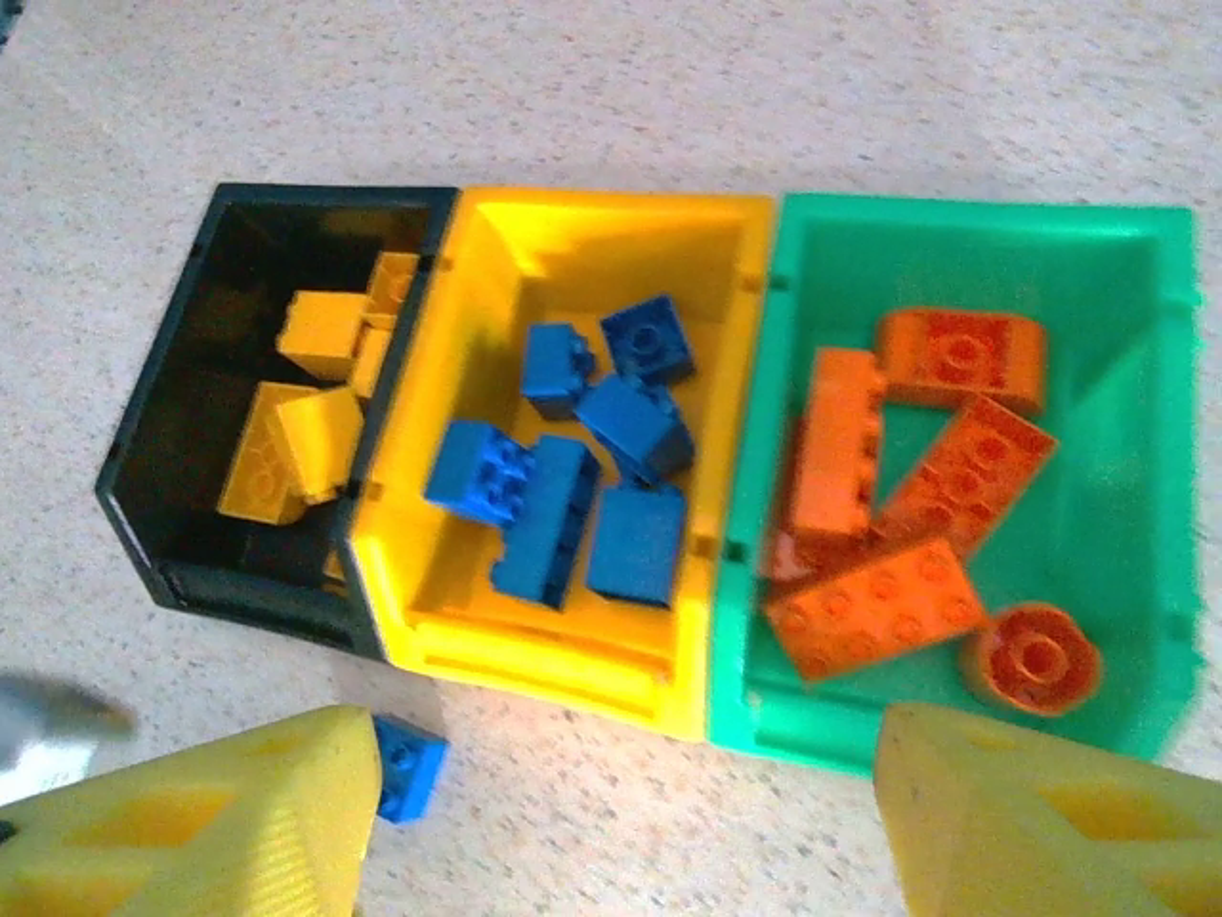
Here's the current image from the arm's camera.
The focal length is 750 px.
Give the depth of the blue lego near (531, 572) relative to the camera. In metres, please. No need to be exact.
0.28 metres
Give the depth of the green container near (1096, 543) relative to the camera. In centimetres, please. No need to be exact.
23 centimetres
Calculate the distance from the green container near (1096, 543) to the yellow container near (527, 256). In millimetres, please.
228 millimetres
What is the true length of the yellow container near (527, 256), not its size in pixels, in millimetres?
180 millimetres
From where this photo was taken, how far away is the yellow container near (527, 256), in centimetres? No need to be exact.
31 centimetres
